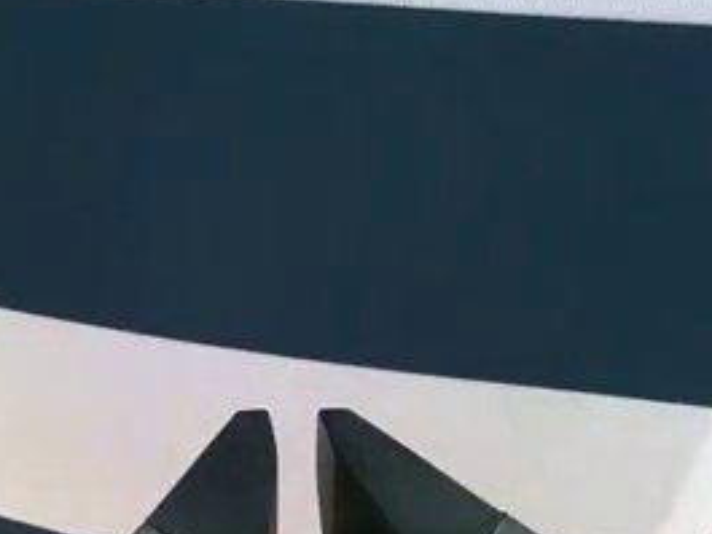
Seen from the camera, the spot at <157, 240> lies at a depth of 0.16 metres.
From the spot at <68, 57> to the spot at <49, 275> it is 0.05 metres.
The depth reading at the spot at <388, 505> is 0.08 metres.
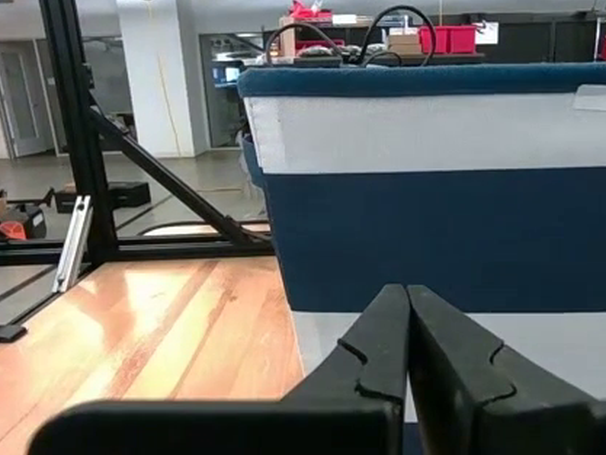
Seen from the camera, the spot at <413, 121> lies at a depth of 0.17 metres.
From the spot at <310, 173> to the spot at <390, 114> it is 0.04 metres.
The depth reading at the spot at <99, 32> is 5.17 metres.
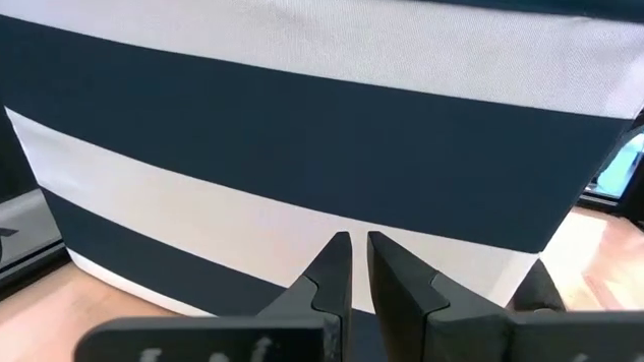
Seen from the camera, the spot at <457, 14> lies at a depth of 0.12 metres.
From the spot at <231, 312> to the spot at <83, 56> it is 0.19 metres.
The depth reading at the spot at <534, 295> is 0.32 metres.
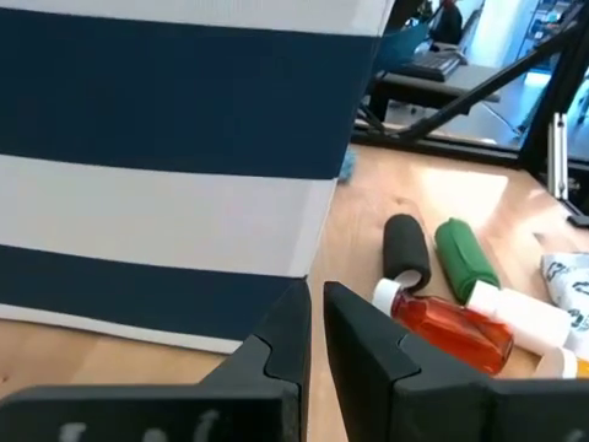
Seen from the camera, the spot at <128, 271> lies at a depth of 0.23 metres.
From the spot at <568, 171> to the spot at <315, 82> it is 0.77 metres.
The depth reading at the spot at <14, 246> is 0.22 metres.
